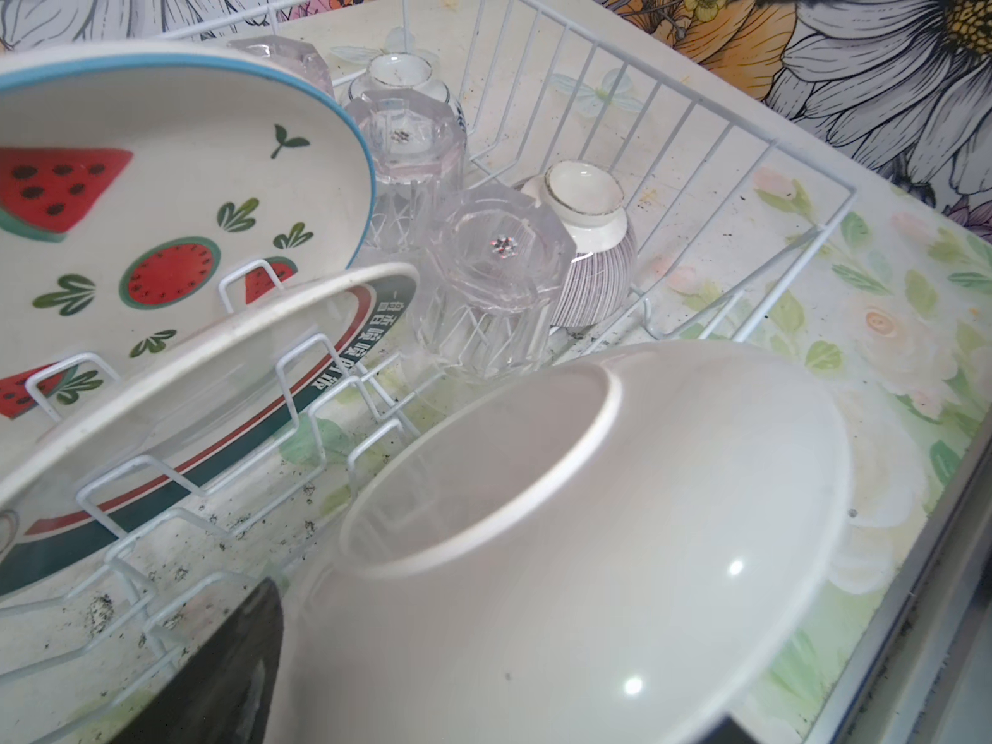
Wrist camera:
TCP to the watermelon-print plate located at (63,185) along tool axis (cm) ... 6
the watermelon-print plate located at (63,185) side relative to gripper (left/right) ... left
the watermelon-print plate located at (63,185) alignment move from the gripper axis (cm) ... 10 to the left, then 8 up
